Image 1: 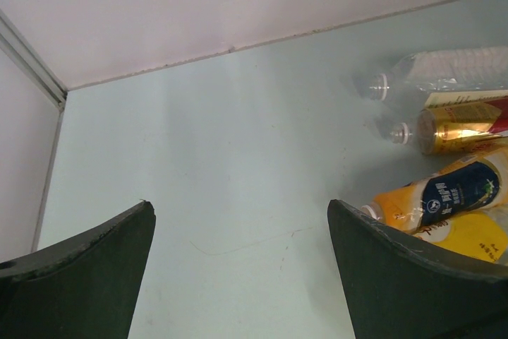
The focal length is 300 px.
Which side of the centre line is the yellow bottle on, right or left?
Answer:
Right
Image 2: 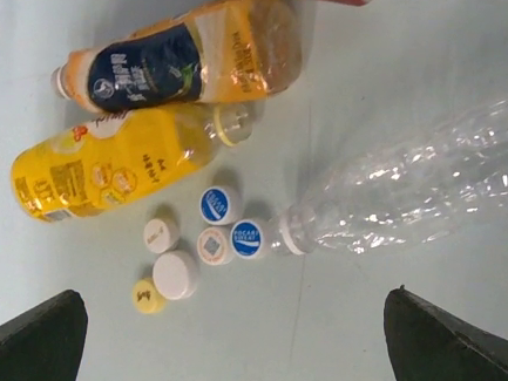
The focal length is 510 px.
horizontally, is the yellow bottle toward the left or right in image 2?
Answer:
Left
